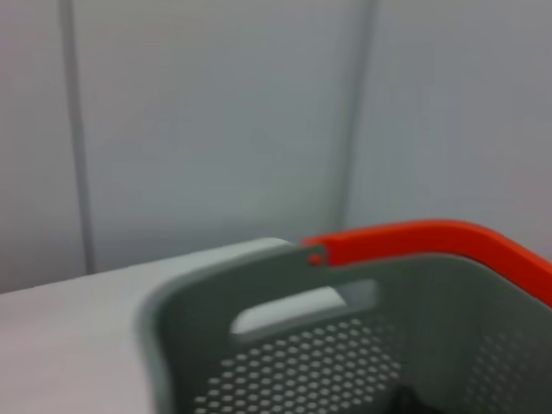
The distance between the lens and pixel [51, 8] is 0.571 m.
The depth gap between pixel [155, 395] and the farther pixel [219, 256] is 0.438 m.
When pixel [17, 373] and pixel [167, 158] are compared by camera distance, the farther is pixel [167, 158].
distance from pixel [59, 283] to pixel [167, 158] is roughly 0.181 m
The distance between the lens and pixel [186, 45] is 0.634 m.
Looking through the camera, pixel [59, 283] is about 0.656 m away.
The segment joining pixel [17, 373] and pixel [51, 8] has a length of 0.338 m.
